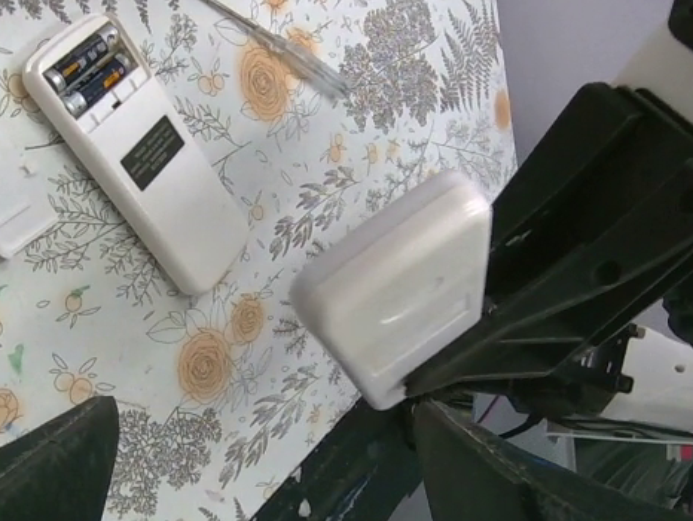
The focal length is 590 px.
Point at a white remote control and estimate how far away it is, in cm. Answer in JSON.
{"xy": [94, 84], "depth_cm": 25.2}
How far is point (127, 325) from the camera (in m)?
0.291
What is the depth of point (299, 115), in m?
0.373
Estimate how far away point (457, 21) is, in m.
0.517
